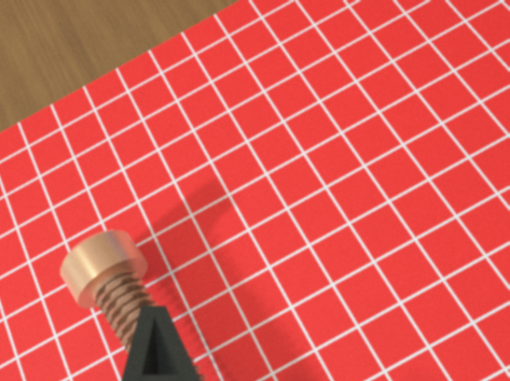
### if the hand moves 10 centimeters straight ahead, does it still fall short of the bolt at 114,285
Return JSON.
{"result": false}

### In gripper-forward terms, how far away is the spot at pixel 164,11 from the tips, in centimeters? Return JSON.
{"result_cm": 16.2}

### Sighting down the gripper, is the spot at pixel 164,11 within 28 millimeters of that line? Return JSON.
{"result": false}

